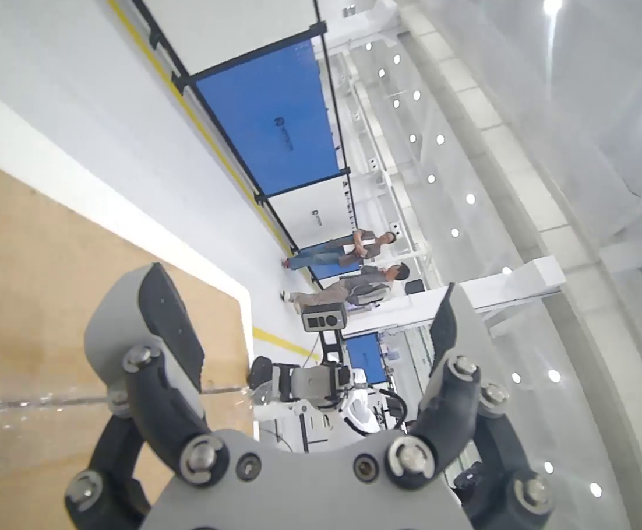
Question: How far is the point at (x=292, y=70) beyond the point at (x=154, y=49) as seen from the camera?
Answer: 0.3 meters

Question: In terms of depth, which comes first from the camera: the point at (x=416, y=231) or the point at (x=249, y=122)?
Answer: the point at (x=249, y=122)

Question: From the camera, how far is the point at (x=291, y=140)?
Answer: 2.6 meters

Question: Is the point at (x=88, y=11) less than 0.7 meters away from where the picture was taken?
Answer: nope

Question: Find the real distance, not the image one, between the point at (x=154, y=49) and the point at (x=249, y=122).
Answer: 0.8 meters

